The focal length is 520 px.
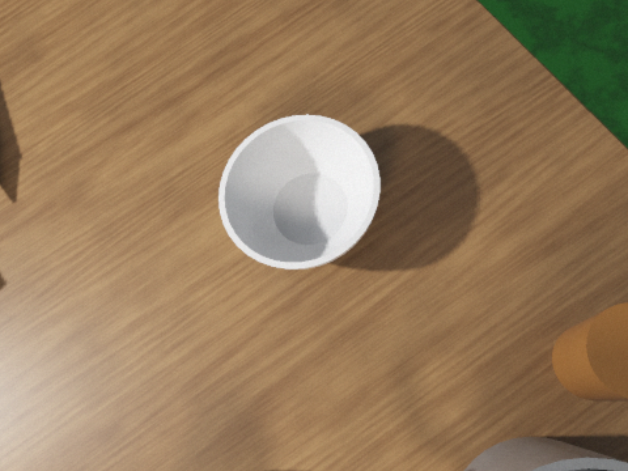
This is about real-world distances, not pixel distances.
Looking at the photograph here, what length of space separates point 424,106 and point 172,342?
0.611 feet

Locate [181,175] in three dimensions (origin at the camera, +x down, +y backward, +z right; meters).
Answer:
(-0.034, -0.308, -0.076)

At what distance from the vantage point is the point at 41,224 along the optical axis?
1.042 ft

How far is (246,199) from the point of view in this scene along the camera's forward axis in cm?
27.7

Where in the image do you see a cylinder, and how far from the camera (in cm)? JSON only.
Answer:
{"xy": [623, 355], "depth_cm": 18.1}

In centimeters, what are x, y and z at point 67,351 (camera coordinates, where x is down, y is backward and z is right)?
(6.2, -29.0, -13.2)

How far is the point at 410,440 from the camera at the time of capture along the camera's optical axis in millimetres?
239

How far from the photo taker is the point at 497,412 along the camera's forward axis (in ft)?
0.771

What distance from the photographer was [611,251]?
0.245 meters

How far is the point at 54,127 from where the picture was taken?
0.337 metres

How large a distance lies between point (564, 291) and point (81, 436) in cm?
25.2

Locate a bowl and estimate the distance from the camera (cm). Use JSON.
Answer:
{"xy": [300, 191], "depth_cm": 28.5}

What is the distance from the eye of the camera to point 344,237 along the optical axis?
266 mm

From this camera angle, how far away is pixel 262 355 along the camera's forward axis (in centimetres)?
26.6
